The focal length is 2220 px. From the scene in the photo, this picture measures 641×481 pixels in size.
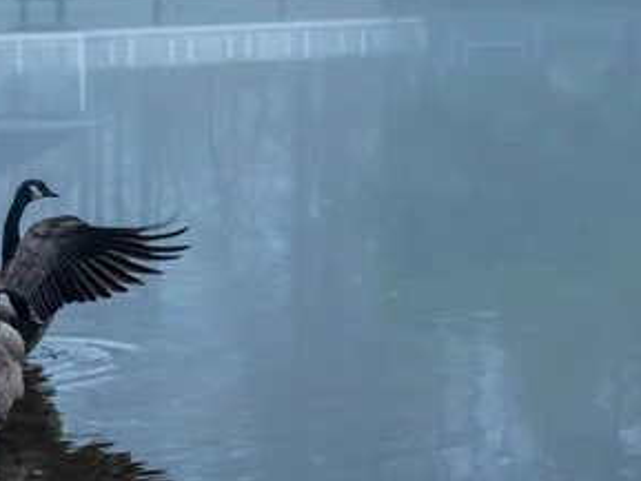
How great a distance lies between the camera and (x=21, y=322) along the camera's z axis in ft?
33.5

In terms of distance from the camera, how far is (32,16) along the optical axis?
61780 mm

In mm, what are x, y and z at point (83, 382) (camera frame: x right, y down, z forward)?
(-1113, 666, 10380)

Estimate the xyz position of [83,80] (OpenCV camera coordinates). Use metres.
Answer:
(-3.25, -2.18, 30.19)

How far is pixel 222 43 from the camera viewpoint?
41194 mm

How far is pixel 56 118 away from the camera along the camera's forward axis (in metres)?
24.0

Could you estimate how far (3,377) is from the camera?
9.30 metres

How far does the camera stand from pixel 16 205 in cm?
1089

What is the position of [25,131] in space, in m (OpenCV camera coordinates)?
(-3.00, -1.10, 22.42)

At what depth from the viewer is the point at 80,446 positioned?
912cm

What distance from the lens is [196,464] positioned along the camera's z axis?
8.83m

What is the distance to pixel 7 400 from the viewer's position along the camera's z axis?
30.5ft
